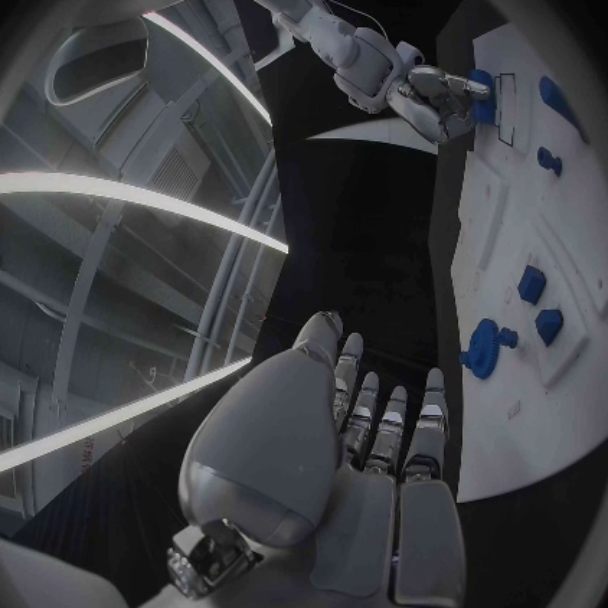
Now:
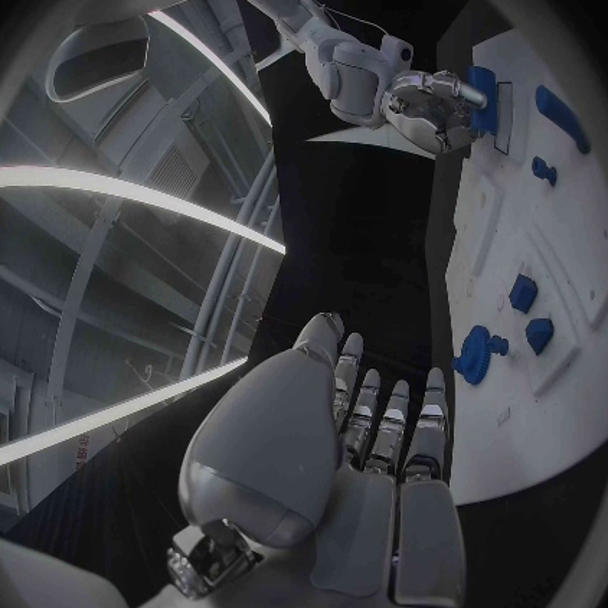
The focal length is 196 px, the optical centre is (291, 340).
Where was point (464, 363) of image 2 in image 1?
[472, 357]
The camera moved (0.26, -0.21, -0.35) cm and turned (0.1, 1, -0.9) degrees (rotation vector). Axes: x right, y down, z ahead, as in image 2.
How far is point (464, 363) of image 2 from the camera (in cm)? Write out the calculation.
Same point in image 1: (472, 357)
Lens distortion: too large to triangulate
Estimated depth ~ 15.9 cm
